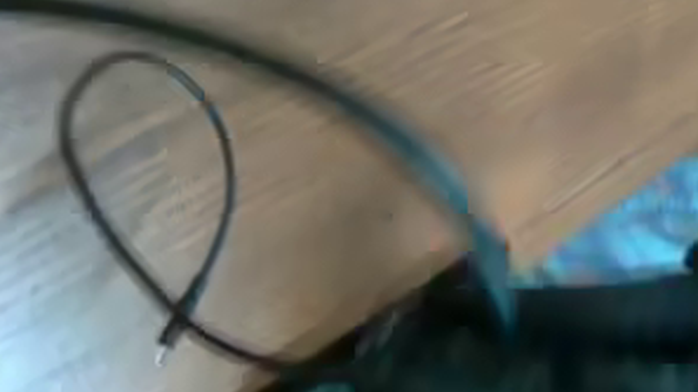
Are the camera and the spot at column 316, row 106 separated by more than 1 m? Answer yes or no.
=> No
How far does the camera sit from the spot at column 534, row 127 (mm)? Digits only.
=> 625
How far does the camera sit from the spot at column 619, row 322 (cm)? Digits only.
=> 11.7
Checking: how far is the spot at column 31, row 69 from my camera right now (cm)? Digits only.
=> 35.5
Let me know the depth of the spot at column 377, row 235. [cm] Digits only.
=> 54.0
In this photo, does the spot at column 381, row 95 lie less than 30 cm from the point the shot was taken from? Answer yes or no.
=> No
